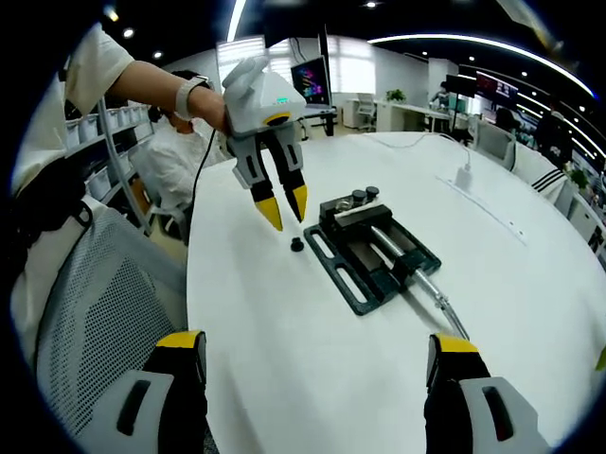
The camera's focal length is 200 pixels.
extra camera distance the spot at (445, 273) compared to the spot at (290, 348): 48 mm
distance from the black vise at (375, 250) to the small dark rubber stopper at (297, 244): 101 mm
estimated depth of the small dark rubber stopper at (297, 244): 268 mm
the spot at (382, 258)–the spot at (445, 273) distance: 96 mm
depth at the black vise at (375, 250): 235 mm
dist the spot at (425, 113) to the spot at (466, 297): 3692 mm
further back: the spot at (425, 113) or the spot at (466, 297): the spot at (425, 113)
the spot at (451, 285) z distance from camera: 206 mm
